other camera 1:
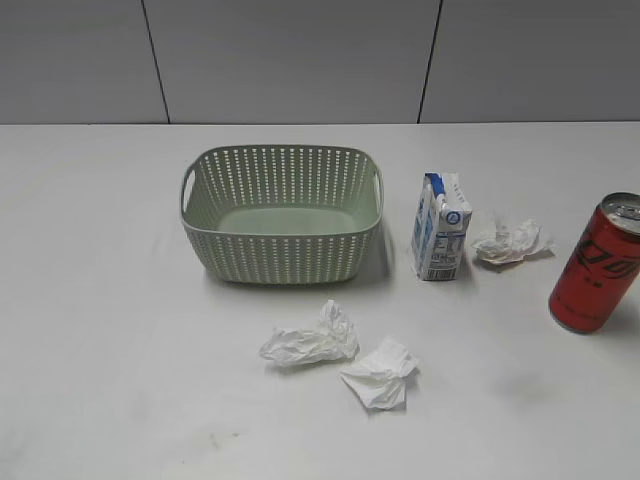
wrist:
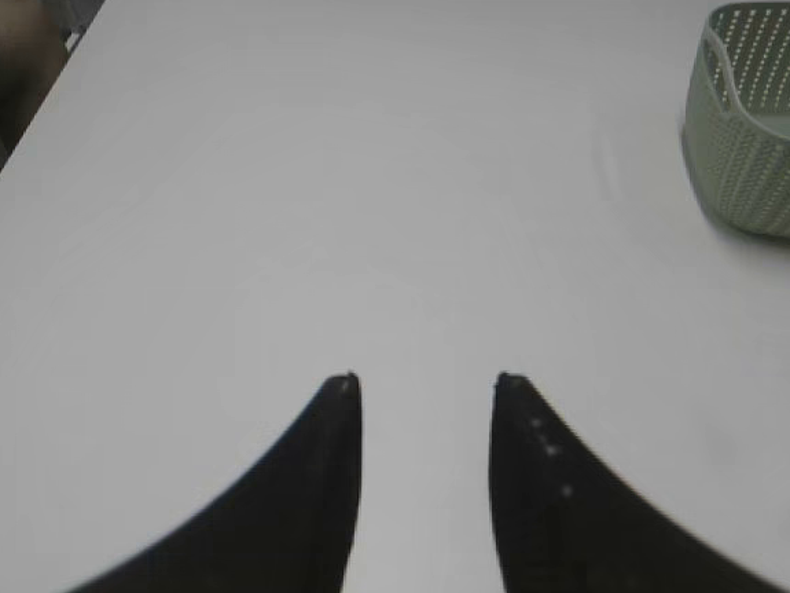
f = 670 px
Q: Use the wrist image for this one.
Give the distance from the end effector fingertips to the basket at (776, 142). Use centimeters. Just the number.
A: 35.7
